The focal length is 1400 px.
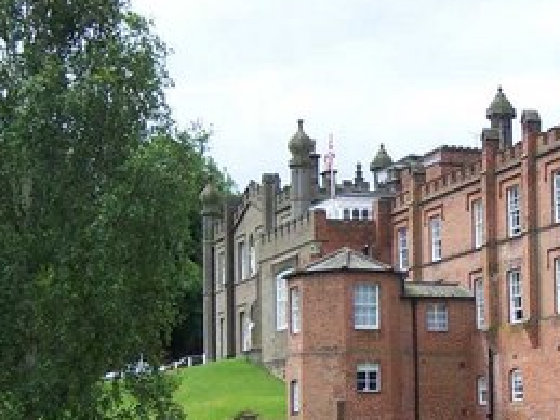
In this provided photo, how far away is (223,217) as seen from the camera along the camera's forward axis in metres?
72.3

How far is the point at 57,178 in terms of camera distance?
2342 centimetres

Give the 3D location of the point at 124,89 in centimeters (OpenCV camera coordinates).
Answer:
(-258, -198, 2383)

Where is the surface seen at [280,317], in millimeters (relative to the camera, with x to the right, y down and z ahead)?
(-4, 4819, 63013)

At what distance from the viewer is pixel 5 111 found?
77.3 feet

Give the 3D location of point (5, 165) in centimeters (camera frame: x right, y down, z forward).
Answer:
(-446, -70, 2331)

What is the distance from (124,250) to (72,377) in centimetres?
221

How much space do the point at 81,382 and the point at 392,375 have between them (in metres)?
24.9

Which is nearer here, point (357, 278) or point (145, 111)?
point (145, 111)

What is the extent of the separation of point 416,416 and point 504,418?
3160 mm

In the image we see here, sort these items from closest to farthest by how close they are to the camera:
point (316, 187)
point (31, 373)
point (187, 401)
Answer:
1. point (31, 373)
2. point (187, 401)
3. point (316, 187)

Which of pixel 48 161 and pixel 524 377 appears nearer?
pixel 48 161

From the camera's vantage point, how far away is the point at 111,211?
73.5 ft

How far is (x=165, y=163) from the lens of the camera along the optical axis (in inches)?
905

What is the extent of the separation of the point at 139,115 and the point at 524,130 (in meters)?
27.1

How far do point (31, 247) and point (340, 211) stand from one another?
40111 mm

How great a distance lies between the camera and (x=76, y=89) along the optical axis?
2315 cm

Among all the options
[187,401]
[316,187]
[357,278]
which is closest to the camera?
[357,278]

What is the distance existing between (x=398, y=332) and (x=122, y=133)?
2517 centimetres

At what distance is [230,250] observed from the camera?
234ft

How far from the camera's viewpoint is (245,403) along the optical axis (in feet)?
179

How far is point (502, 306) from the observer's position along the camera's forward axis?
161 ft
